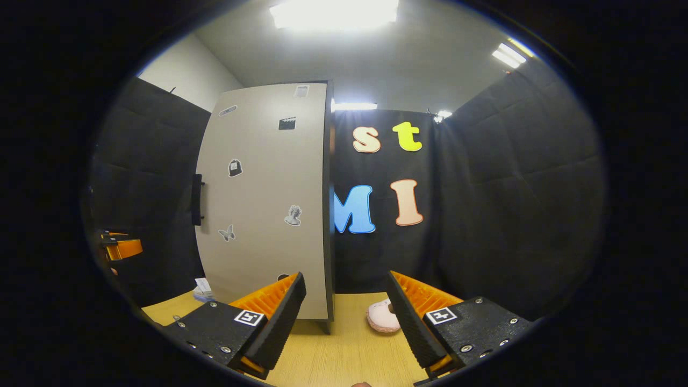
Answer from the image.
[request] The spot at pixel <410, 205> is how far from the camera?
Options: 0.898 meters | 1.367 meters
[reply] 0.898 meters
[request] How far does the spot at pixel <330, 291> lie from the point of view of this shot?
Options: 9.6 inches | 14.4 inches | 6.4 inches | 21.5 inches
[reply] 14.4 inches
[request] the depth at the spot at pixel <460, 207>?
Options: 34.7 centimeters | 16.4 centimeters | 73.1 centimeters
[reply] 73.1 centimeters
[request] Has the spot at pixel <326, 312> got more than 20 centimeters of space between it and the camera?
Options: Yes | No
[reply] Yes
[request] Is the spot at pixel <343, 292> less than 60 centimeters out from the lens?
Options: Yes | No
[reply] No
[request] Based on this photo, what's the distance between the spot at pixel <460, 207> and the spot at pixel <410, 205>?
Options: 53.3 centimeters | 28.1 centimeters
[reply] 28.1 centimeters
